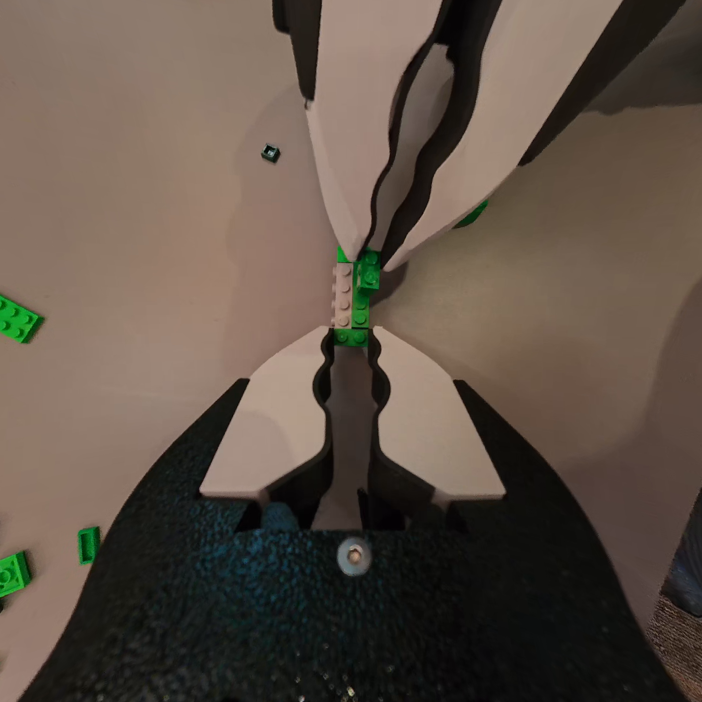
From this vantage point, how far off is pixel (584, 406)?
About 16.5 centimeters.
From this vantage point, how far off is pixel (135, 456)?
About 15.3 centimeters.
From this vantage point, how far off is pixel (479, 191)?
About 9.3 centimeters.
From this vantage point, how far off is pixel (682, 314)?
About 17.2 centimeters.
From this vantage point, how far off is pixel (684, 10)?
About 19.1 centimeters.
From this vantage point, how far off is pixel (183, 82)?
About 17.4 centimeters.
